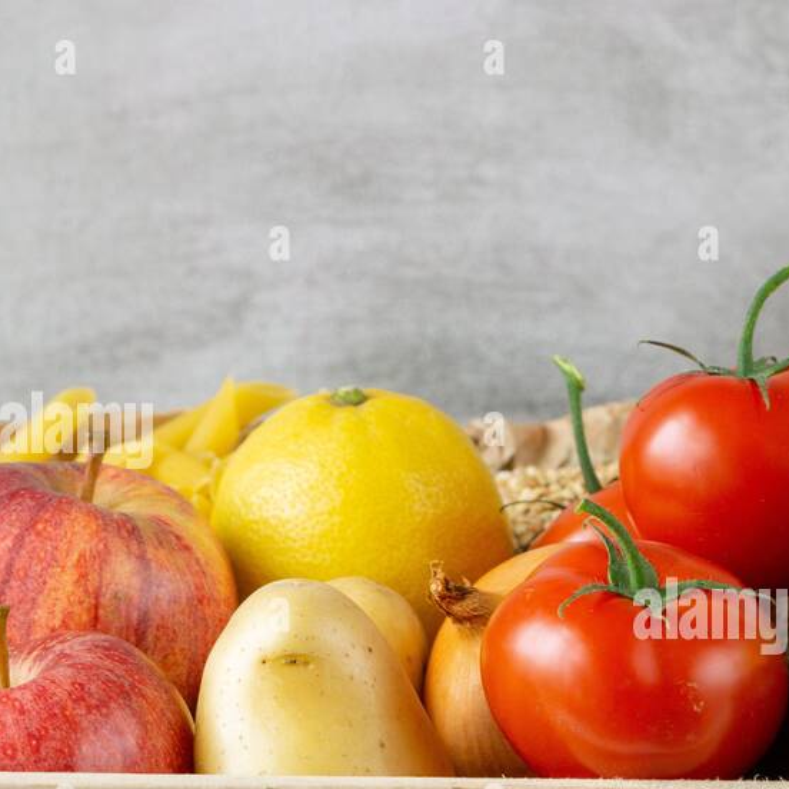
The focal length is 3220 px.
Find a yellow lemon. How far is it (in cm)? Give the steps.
Position in the image: (358, 496)
Edges: (216, 489), (499, 505)
Size in the image = √((499 − 216)² + (505 − 489)²) = 283 px
Real size ≈ 7.0 cm
Depth = focal length × real size ÷ size in the image = 3220 × 7.0 ÷ 283 = 79.6 cm
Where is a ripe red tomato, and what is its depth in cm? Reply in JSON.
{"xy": [761, 463], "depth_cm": 74.9}
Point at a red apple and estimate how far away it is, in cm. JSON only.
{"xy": [57, 566], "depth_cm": 75.4}
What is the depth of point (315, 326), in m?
1.020
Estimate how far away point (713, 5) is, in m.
0.975
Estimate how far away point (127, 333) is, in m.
1.017
